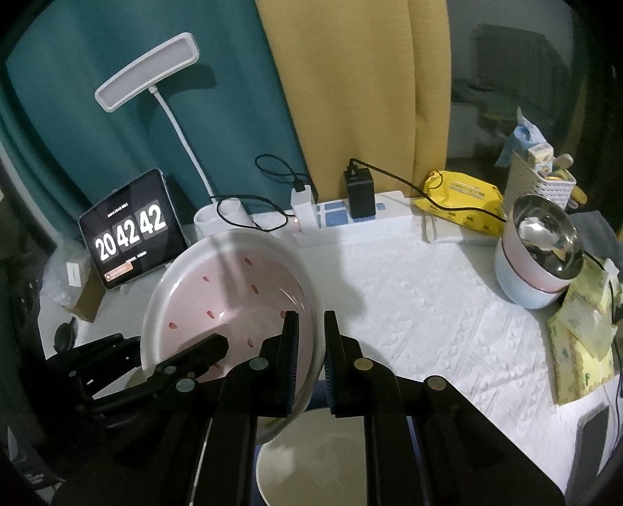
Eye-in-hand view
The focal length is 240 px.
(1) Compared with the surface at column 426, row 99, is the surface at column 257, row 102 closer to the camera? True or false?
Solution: false
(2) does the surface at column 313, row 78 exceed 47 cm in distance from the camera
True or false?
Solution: false
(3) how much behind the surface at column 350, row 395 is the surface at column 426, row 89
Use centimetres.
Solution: 15.8 cm behind.
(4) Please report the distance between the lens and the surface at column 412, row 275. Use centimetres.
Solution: The surface at column 412, row 275 sits about 30.2 cm away.
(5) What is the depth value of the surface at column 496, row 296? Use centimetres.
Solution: The depth is 24.1 cm.
